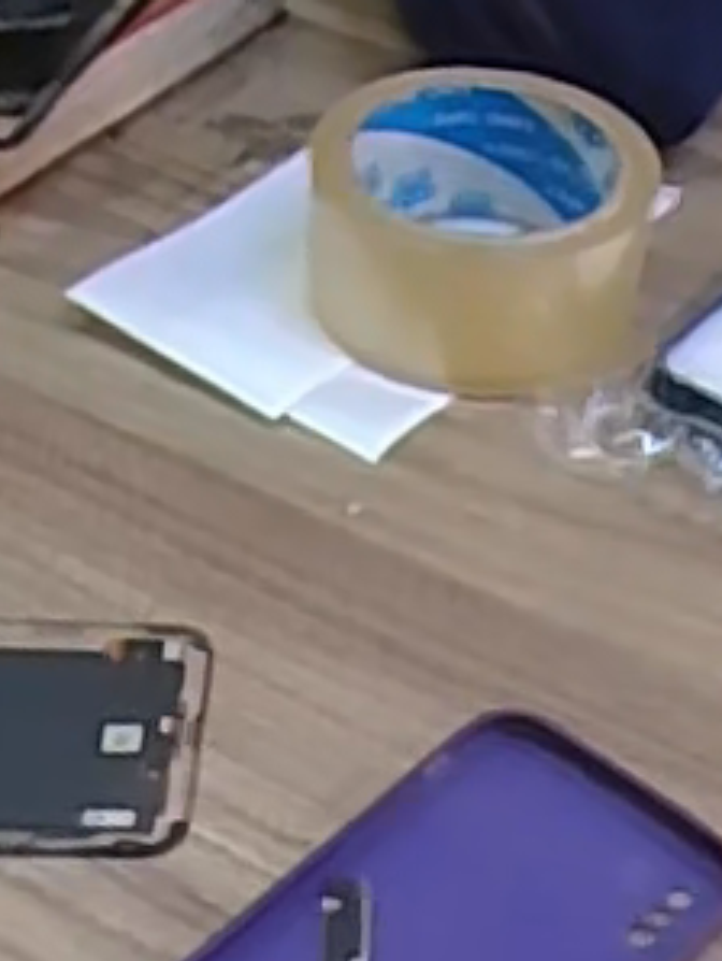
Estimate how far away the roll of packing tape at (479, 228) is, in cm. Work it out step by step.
Opposite edges: (306, 233), (652, 233)
Actual size ≈ 10.0 cm
Apparent size = 652 - 306 = 346 px
Focal length ≈ 1850 px
Distance = focal length × actual size / apparent size = 1850 × 10.0 / 346 = 53.5 cm
